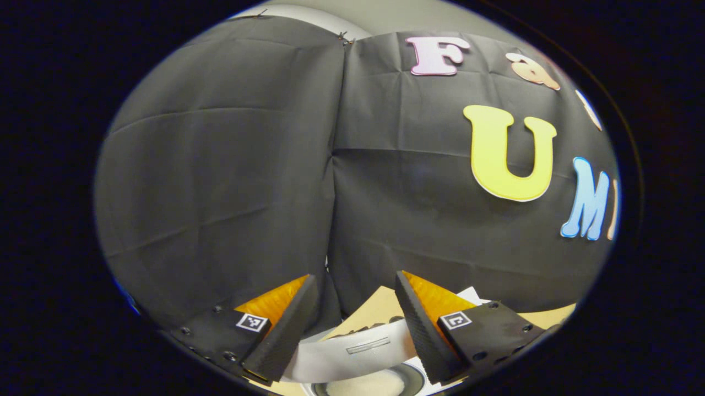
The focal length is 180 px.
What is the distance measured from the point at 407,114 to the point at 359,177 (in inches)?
13.12

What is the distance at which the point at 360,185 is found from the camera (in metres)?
0.687

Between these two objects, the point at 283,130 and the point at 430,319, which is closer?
the point at 430,319

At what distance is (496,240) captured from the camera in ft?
1.405

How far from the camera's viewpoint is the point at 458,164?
479 mm

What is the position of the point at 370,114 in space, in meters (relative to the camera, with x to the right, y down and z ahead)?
(0.071, -0.388, 0.617)

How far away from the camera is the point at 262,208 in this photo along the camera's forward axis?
1.794 feet

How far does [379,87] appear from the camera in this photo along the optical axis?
57.5 cm

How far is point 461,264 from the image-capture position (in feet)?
1.678

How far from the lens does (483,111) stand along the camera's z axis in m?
0.382

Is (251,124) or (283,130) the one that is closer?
(251,124)

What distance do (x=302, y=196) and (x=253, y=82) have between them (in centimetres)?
53.2

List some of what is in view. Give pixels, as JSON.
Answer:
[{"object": "white rice cooker lid", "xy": [352, 355]}, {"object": "inner pot", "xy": [380, 384]}]

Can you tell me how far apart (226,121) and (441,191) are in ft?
2.434

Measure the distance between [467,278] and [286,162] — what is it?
831 millimetres

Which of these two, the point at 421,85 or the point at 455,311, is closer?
the point at 455,311

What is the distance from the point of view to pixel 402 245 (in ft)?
2.053

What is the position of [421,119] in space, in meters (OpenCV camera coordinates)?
(0.237, -0.325, 0.519)
